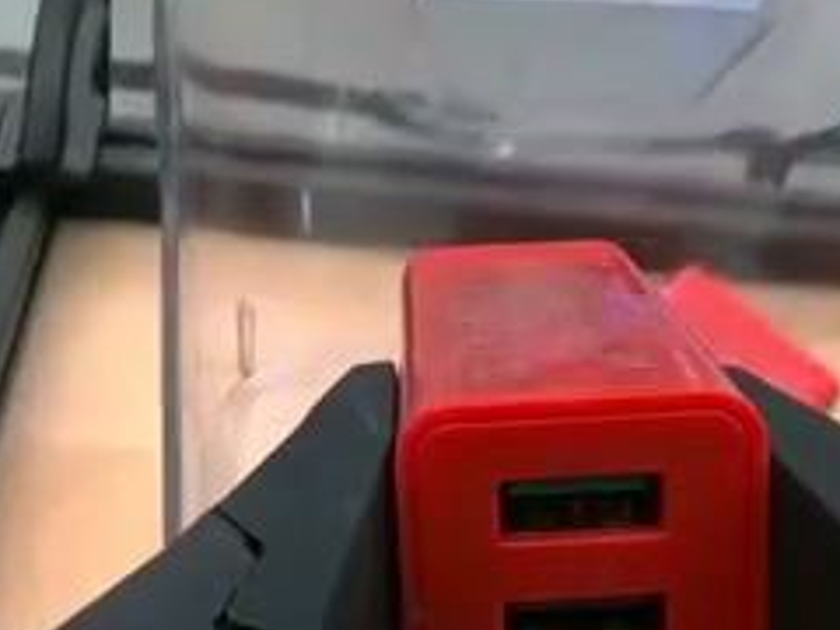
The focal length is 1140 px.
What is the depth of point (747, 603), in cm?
8.3
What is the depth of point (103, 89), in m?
0.291
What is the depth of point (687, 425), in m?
0.080
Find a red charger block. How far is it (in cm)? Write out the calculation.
Position in the image: (586, 439)
Endpoints: (400, 533), (764, 533)
Size in pixels = 764 - 400 = 364 px
Physical size ≈ 2.6 cm
Depth = focal length · physical size / size in pixels = 1140 · 2.6 / 364 = 8.1 cm
